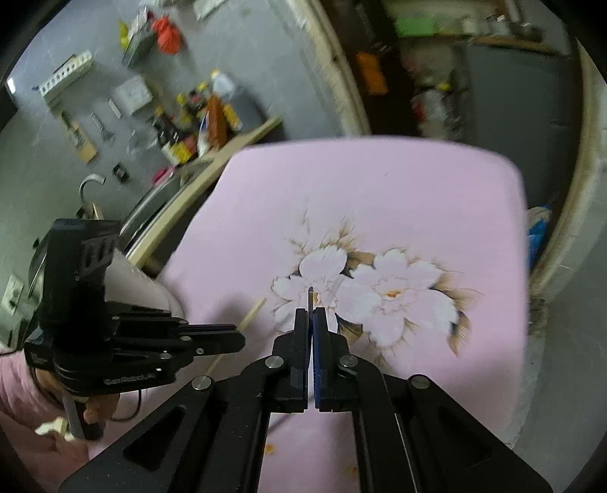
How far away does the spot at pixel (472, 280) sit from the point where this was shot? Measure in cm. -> ~15.3 cm.
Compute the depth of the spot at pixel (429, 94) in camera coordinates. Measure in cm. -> ~103.6 cm.
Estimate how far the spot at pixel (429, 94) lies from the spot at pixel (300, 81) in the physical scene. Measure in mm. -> ~1059 mm.
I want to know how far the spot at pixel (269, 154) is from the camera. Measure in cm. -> ~38.6 cm.
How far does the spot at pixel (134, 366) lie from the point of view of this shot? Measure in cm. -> ~8.9 cm.
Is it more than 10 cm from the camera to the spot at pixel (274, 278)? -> Yes.
